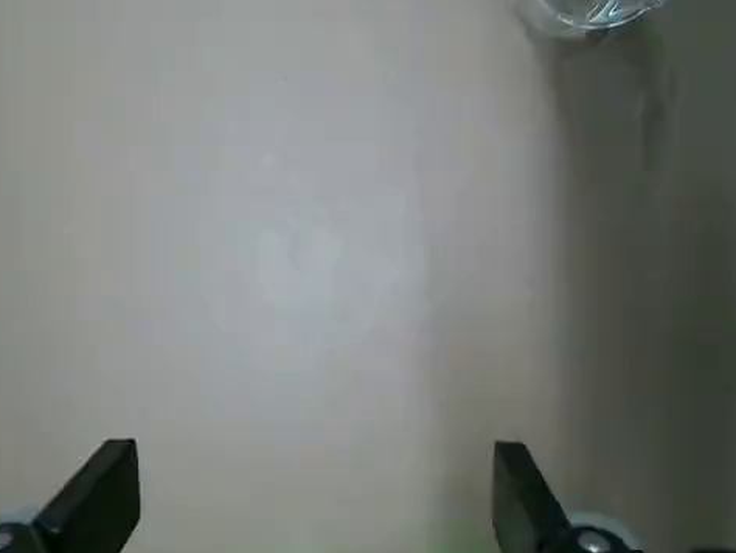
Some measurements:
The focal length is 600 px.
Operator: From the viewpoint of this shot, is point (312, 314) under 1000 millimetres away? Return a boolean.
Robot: True
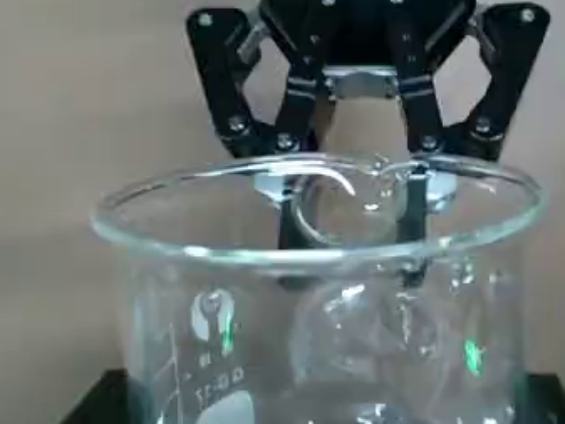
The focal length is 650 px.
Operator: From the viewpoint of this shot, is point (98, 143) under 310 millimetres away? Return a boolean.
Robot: False
